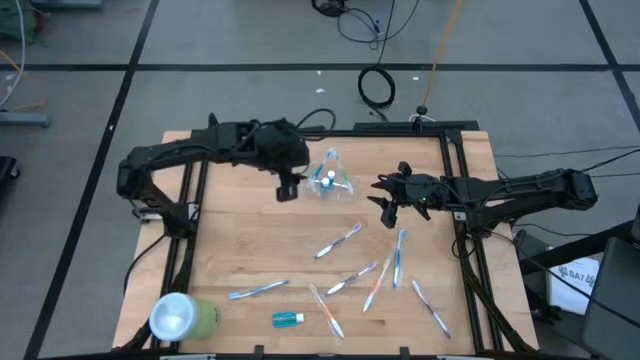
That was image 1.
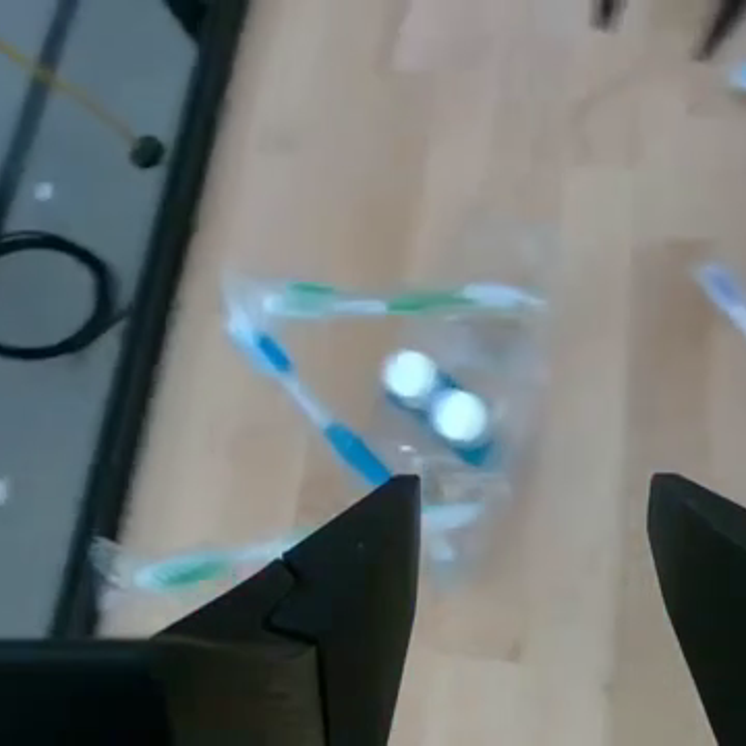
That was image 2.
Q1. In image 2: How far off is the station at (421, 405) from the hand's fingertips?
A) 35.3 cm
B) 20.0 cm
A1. B)

